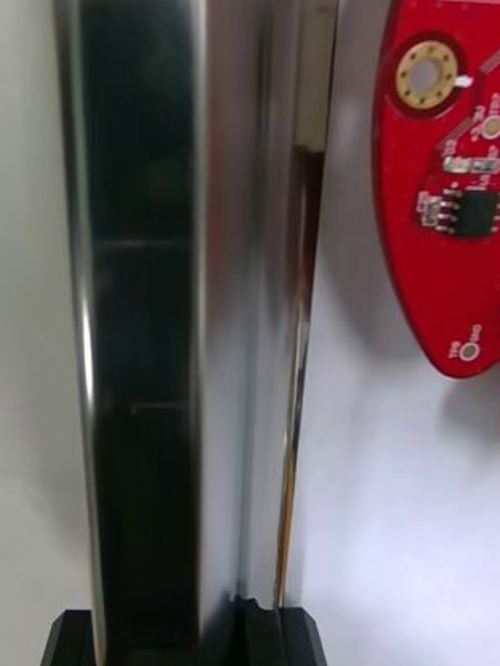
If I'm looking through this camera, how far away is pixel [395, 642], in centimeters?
12.0 cm.

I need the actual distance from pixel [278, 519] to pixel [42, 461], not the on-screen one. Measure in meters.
0.041 m.

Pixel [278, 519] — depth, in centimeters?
10.9 cm.

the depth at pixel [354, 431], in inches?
4.0 in.

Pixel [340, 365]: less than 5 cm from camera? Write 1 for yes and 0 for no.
0

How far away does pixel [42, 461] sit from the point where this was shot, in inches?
4.1 in.

